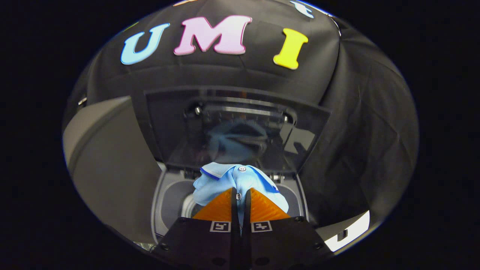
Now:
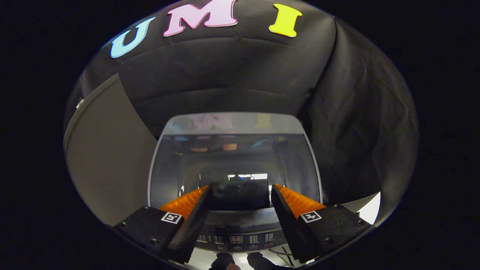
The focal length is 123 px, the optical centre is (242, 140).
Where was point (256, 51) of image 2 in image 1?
[258, 84]
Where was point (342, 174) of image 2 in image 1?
[331, 201]
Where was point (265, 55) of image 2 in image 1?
[266, 89]
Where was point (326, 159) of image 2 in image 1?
[316, 188]
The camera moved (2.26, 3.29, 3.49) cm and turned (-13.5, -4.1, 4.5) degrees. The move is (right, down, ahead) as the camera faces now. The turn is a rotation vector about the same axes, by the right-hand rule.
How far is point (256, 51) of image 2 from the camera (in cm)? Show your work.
Same point in image 1: (258, 84)
Lens distortion: too large to triangulate
Estimated depth ≈ 43.7 cm
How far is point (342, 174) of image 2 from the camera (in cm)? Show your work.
Same point in image 1: (331, 201)
Lens distortion: too large to triangulate
Estimated depth ≈ 56.1 cm
